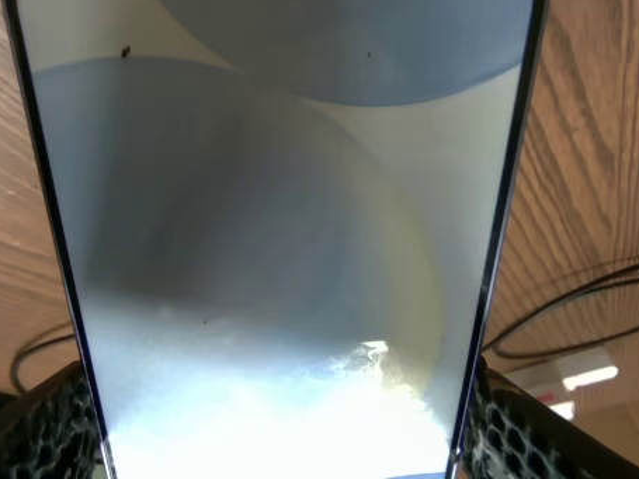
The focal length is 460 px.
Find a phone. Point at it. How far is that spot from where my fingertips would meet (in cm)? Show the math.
Where the fingertips would meet: at (286, 388), depth ≈ 9.5 cm
Phone: at (278, 113), depth ≈ 6.5 cm
Ahead = object depth − fingertip depth = 6.5 − 9.5 = -3.0 cm
Right of the fingertips ≈ -0.1 cm
Down from the fingertips ≈ -5.0 cm
Total distance = √(ahead² + right² + down²) = √((-3.0)² + (-0.1)² + (-5.0)²) = 5.8 cm
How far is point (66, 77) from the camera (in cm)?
6.3
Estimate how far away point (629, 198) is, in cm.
27.2
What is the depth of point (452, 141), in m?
0.066
